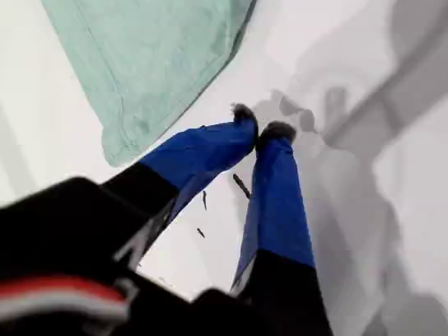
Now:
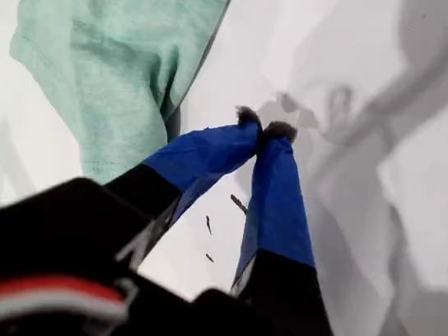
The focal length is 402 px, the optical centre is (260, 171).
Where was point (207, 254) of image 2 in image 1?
[198, 229]
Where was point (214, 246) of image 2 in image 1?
[208, 223]
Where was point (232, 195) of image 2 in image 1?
[235, 175]
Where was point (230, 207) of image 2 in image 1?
[231, 188]
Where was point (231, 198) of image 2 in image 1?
[234, 177]
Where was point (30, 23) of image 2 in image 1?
out of view
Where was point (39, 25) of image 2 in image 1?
out of view
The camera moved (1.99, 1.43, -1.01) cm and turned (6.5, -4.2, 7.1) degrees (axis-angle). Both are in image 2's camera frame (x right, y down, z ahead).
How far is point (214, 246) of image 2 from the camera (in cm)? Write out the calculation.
Match in image 1: (208, 223)
Lens distortion: small
Without the rotation = (208, 223) rotated by (-6.5, 4.2, -7.1) degrees = (247, 274)
Shift in x = 247 − 214 = 33 px
Pixels from centre = 247 − 260 = -13 px
Depth = (focal length × move right − pixels from centre × move ahead) / shift = (402 × 1.99 − (-13) × (-1.01)) / 33 = (799.98 − 13.13) / 33 = 786.85 / 33 = 23.8 cm
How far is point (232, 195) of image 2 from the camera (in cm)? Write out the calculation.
Match in image 1: (235, 175)
Lens distortion: small
Without the rotation = (235, 175) rotated by (-6.5, 4.2, -7.1) degrees = (268, 222)
Shift in x = 268 − 232 = 36 px
Pixels from centre = 268 − 260 = 8 px
Depth = (focal length × move right − pixels from centre × move ahead) / shift = (402 × 1.99 − 8 × (-1.01)) / 36 = (799.98 − (-8.08)) / 36 = 808.06 / 36 = 22.4 cm
